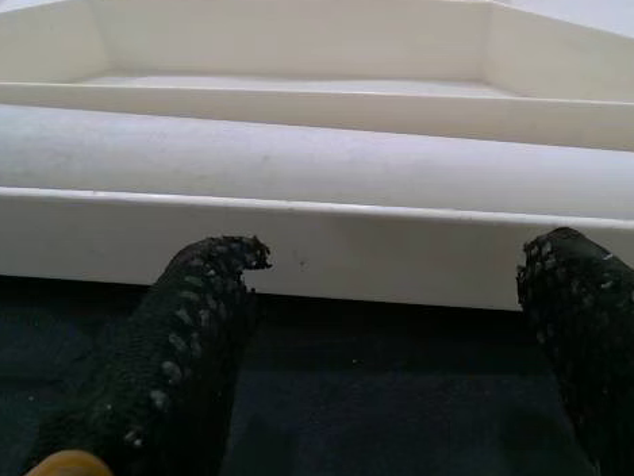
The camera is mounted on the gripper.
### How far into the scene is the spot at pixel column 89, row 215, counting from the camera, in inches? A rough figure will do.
5 inches

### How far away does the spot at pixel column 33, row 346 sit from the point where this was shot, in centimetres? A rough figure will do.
15 centimetres

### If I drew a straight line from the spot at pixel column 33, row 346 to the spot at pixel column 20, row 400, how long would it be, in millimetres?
15 millimetres

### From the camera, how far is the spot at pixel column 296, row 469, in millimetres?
126 millimetres

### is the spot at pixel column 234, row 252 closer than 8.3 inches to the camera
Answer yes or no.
Yes

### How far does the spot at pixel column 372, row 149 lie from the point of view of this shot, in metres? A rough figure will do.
0.13 metres

